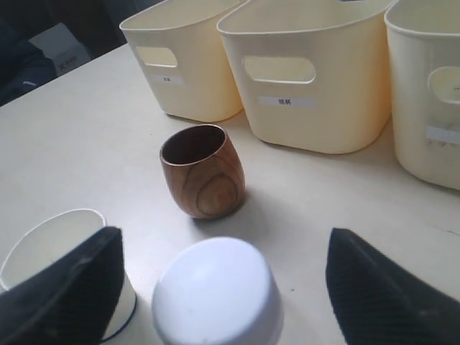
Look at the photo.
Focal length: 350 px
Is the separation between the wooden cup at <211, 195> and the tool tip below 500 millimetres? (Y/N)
Y

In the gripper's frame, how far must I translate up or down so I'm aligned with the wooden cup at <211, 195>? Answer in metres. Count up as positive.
-0.072

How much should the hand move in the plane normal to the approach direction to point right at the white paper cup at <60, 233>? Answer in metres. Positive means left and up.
(0.132, -0.084)

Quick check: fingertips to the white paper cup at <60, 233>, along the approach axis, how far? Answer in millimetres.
145

